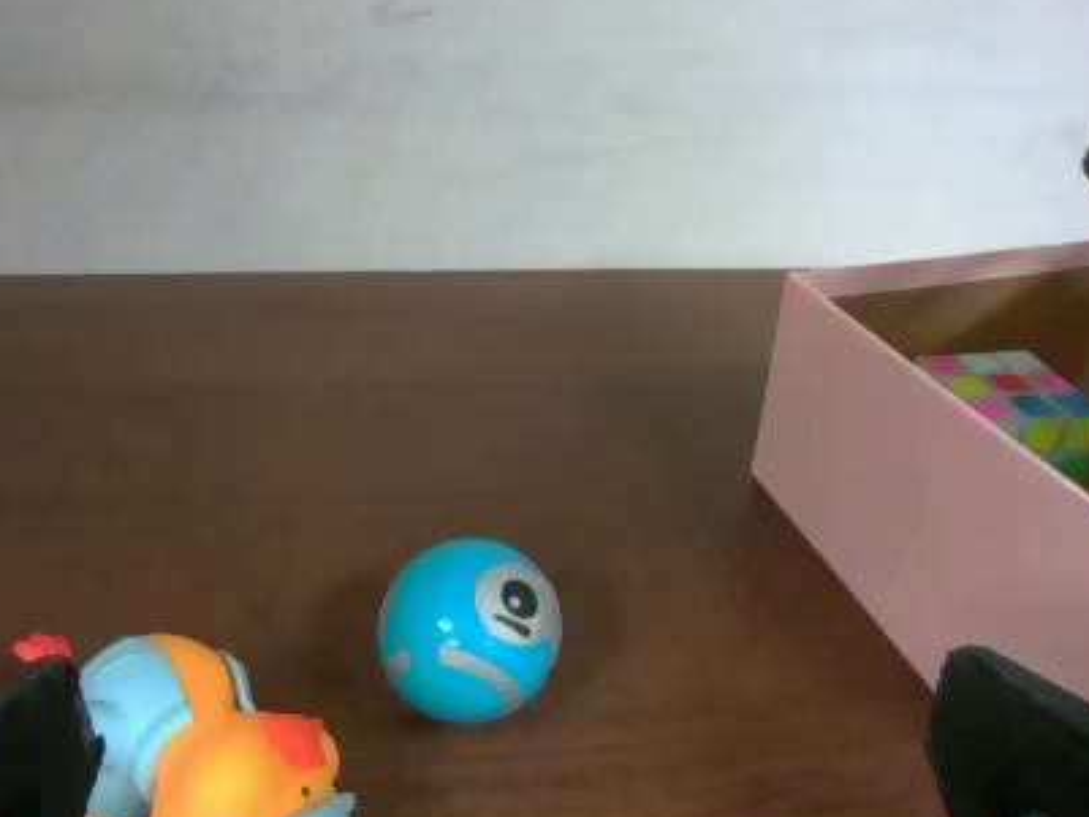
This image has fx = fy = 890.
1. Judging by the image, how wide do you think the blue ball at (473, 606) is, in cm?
5.5 cm
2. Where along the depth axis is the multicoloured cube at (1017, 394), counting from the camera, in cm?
36.5 cm
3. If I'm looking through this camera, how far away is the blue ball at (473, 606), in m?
0.262 m
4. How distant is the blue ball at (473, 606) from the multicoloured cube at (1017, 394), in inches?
9.9 in
